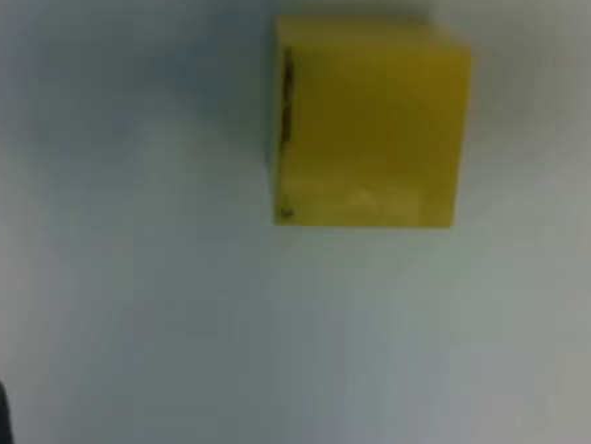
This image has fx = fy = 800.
### Need the vertical delta between the gripper's pointing axis and the yellow cube in gripper coordinates.
2.8 cm up

### Give me the depth of the yellow cube.
16.4 cm

